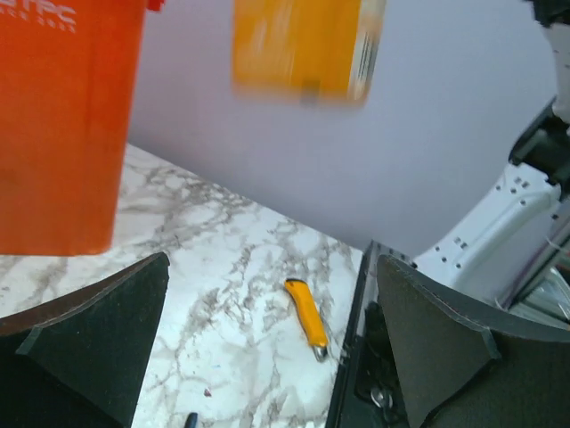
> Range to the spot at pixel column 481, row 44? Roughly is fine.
The estimated depth of the spot at pixel column 481, row 44 from the camera is 24 inches.
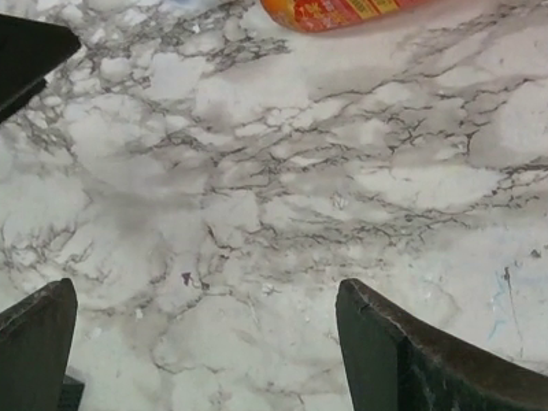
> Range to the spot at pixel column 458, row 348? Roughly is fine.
The estimated depth of the spot at pixel column 458, row 348 from the camera is 4 inches.
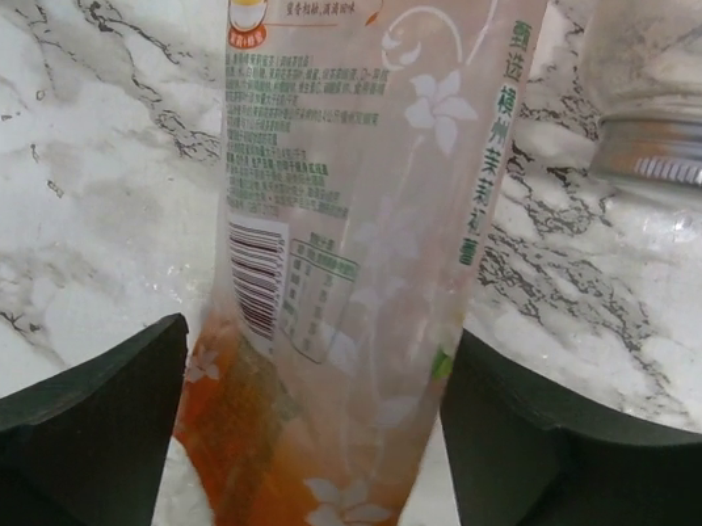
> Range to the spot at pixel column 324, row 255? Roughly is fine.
The estimated depth of the spot at pixel column 324, row 255 from the camera is 4 inches.
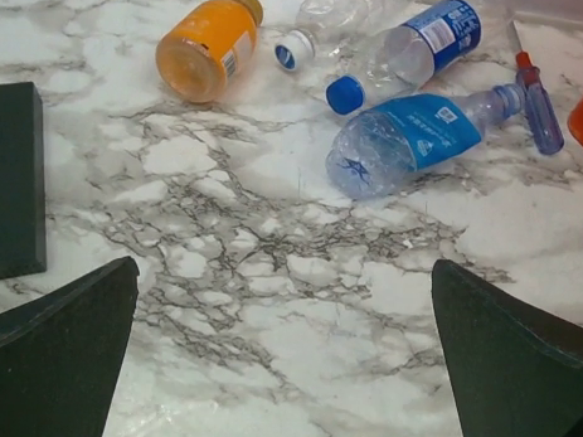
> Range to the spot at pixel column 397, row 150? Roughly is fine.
The estimated depth of the spot at pixel column 397, row 150 from the camera is 15 inches.
